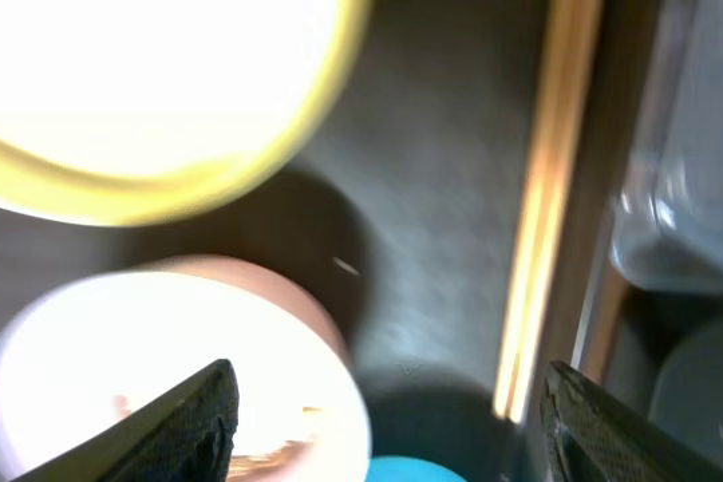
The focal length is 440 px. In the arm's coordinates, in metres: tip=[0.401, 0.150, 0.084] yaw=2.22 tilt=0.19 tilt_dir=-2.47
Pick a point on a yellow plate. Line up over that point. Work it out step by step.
Yellow plate: pixel (62, 188)
Spot straight below the gripper: (386, 269)
Error right in the image ≈ -0.125 m
Error up in the image ≈ 0.035 m
Image right, in the arm's axes = (cos(yaw), sin(yaw)) = (cos(2.22), sin(2.22)) = (-0.605, 0.797)
Image up, in the arm's axes = (-sin(yaw), cos(yaw)) = (-0.797, -0.605)
Move = error right * image right + error up * image up = -0.125 * (-0.605, 0.797) + 0.035 * (-0.797, -0.605) = (0.048, -0.121) m
New position = tip + move = (0.401, 0.150) + (0.048, -0.121) = (0.449, 0.029) m
Distance to move = sqrt(0.048^2 + (-0.121)^2) = 0.130 m
Lined up before the move (within 0.02 m)? 0.130 >= 0.02, so no
